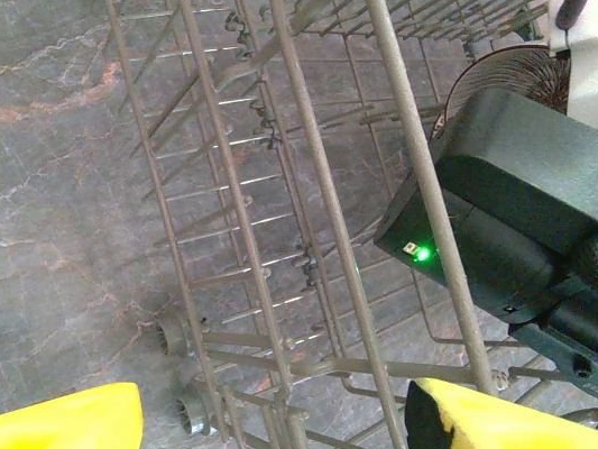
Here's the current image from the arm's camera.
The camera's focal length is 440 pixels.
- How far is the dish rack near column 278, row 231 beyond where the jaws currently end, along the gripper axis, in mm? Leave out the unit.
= 268
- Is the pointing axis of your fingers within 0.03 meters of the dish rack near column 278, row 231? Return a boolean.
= False
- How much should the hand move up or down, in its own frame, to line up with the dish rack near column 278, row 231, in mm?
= down 84
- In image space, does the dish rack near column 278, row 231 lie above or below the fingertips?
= Above
